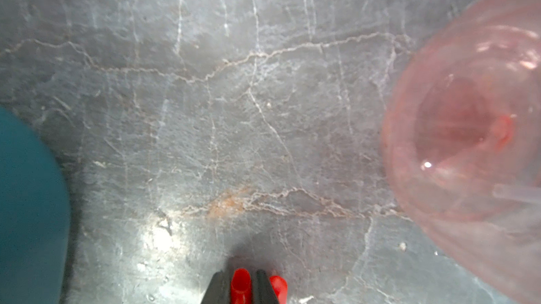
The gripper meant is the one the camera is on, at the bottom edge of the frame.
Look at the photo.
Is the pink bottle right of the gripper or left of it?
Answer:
right
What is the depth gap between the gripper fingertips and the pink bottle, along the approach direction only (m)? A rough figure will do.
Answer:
0.02
